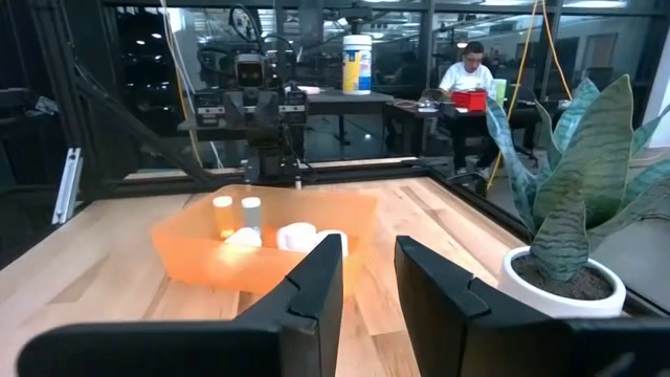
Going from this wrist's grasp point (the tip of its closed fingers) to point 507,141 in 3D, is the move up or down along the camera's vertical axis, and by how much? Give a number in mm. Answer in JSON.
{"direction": "up", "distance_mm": 63}

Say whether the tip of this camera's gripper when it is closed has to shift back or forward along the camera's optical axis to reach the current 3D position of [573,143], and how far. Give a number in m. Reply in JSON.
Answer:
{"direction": "forward", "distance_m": 0.117}

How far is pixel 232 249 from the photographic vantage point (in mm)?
370

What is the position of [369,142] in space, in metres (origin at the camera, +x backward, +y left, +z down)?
(-3.716, -0.303, -0.519)

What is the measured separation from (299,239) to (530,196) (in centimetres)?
23.4

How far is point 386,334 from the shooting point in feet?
1.087

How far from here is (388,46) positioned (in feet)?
11.655

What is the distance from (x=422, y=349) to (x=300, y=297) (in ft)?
0.118

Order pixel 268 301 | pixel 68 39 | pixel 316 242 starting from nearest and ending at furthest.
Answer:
1. pixel 268 301
2. pixel 316 242
3. pixel 68 39

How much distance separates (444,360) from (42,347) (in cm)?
6.5

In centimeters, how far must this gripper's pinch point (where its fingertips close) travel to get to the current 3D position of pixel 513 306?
5.1

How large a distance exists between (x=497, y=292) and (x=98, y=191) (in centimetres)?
80.9

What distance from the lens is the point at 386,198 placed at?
682mm

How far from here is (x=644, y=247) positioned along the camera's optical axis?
2201 millimetres

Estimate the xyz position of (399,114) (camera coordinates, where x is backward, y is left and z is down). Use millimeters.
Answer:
(-2782, -475, -620)

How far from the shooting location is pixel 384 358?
0.304 metres

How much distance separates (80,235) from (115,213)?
0.092m

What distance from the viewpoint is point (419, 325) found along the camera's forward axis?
0.274 ft

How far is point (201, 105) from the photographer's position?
54.8cm

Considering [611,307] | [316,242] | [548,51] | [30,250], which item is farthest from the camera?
[548,51]

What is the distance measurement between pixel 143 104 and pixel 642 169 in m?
3.790

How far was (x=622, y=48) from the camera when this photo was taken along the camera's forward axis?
3918 millimetres

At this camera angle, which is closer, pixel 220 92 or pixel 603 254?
pixel 220 92

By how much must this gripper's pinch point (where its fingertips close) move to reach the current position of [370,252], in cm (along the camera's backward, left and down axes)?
(-37.1, -3.0, 6.9)

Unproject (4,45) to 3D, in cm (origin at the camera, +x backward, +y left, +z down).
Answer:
(-76.0, 75.7, -32.6)

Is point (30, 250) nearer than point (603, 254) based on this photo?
Yes
